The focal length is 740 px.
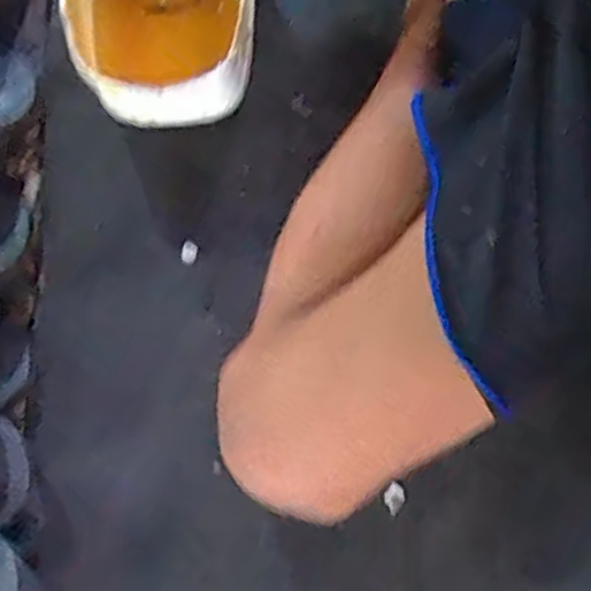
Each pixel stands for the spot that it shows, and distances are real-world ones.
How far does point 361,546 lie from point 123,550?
16.6cm

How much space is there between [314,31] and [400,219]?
235 mm

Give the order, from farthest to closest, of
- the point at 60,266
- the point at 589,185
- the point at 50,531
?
the point at 60,266, the point at 50,531, the point at 589,185

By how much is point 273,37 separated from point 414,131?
0.638 ft

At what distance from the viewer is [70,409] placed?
1.793ft

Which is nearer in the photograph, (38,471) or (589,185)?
(589,185)

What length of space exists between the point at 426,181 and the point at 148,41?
9.37 inches

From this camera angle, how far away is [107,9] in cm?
54.4

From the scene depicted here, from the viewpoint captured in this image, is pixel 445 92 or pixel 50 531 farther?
pixel 50 531

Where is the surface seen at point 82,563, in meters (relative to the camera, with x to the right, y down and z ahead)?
(-0.143, 0.179, 0.522)

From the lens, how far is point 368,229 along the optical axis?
0.455 metres

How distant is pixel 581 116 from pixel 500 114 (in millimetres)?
45

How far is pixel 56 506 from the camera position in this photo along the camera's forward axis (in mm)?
523

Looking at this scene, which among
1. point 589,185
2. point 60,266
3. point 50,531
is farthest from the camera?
point 60,266

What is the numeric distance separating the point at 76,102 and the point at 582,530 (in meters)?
0.496

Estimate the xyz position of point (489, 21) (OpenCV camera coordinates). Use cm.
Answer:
(12.1, -17.1, 44.1)

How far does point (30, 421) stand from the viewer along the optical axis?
0.538 metres

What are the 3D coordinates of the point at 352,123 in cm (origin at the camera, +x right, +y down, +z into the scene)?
(3.8, -11.5, 48.4)

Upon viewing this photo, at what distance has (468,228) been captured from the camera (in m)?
0.422

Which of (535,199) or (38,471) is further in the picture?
(38,471)

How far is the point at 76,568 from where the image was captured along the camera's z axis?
1.709 ft

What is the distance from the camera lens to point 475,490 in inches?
20.92

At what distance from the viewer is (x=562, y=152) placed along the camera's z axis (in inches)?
16.30
